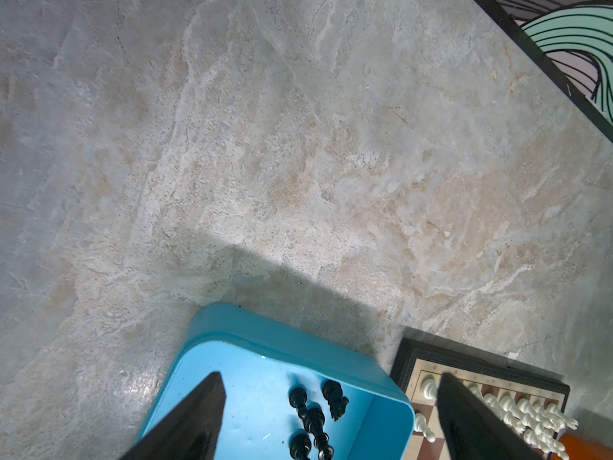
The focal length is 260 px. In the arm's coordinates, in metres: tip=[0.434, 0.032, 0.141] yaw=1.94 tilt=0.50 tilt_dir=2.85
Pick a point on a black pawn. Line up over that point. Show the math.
Black pawn: pixel (334, 396)
Where the gripper would land: (277, 289)
Error right in the image ~ 0.045 m
Error up in the image ~ -0.090 m
Image right, in the arm's axes = (cos(yaw), sin(yaw)) = (cos(1.94), sin(1.94)) = (-0.361, 0.933)
Image up, in the arm's axes = (-sin(yaw), cos(yaw)) = (-0.933, -0.361)
Move = error right * image right + error up * image up = 0.045 * (-0.361, 0.933) + (-0.090) * (-0.933, -0.361) = (0.068, 0.074) m
Goal = tip + move = (0.434, 0.032) + (0.068, 0.074) = (0.502, 0.106) m
Distance to move = sqrt(0.068**2 + 0.074**2) = 0.100 m
Lined up before the move (within 0.02 m)? 0.100 >= 0.02, so no
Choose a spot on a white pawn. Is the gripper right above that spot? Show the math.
White pawn: pixel (423, 425)
Where the gripper would land: (277, 289)
Error right in the image ~ 0.136 m
Error up in the image ~ -0.134 m
Image right, in the arm's axes = (cos(yaw), sin(yaw)) = (cos(1.94), sin(1.94)) = (-0.361, 0.933)
Image up, in the arm's axes = (-sin(yaw), cos(yaw)) = (-0.933, -0.361)
Move = error right * image right + error up * image up = 0.136 * (-0.361, 0.933) + (-0.134) * (-0.933, -0.361) = (0.076, 0.175) m
Goal = tip + move = (0.434, 0.032) + (0.076, 0.175) = (0.510, 0.207) m
Distance to move = sqrt(0.076**2 + 0.175**2) = 0.191 m
Lined up (within 0.02 m)? 0.191 >= 0.02, so no
